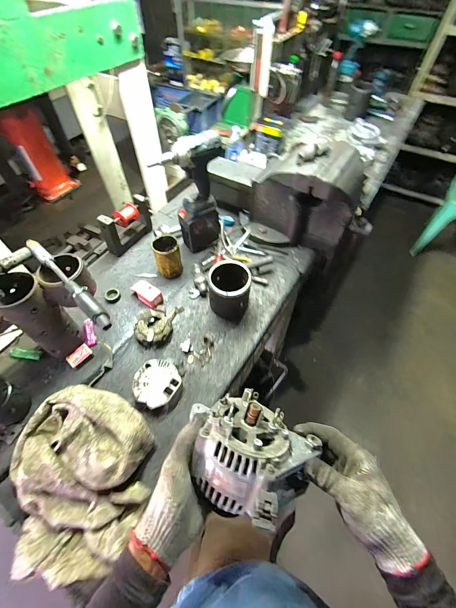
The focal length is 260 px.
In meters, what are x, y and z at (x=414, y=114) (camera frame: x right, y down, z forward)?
(1.012, -1.033, 1.433)

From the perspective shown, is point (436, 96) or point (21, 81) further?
point (436, 96)

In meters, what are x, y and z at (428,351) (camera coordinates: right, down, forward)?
(1.255, 0.293, 1.695)

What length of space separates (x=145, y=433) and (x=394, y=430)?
4.851 feet

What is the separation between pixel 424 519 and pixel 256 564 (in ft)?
4.42

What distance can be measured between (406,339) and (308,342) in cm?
61.4

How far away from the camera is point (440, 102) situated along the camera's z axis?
1960mm

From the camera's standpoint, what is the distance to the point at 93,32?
0.65 m

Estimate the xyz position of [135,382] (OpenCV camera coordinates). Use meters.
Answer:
(-0.217, 0.181, 0.618)

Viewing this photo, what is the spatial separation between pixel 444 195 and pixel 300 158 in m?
2.16

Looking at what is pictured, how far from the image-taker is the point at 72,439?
1.613ft

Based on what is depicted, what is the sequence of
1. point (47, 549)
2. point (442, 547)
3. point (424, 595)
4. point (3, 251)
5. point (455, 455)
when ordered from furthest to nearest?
1. point (455, 455)
2. point (442, 547)
3. point (3, 251)
4. point (47, 549)
5. point (424, 595)

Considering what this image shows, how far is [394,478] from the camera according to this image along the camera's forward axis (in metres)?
1.36

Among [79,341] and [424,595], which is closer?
[424,595]

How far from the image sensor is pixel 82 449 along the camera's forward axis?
483mm

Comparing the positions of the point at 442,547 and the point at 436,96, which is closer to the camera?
the point at 442,547

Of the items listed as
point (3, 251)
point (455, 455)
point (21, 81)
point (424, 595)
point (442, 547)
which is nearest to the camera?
point (424, 595)

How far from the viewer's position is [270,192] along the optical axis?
794 mm

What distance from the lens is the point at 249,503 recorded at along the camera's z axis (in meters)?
0.31

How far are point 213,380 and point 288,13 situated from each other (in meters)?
1.36

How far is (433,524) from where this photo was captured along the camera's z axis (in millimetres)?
1266

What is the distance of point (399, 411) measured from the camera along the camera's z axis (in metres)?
1.52
